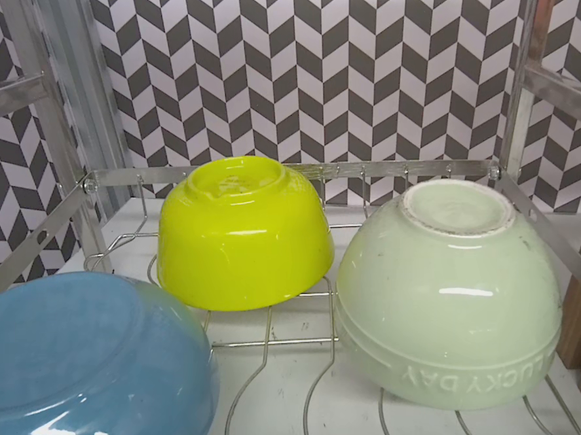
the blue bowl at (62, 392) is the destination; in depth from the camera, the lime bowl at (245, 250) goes closer
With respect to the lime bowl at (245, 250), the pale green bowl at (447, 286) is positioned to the right in the frame.
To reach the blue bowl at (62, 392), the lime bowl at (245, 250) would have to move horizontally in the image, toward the left.
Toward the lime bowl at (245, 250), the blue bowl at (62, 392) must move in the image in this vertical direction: up.
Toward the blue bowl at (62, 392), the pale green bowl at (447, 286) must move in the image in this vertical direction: down.
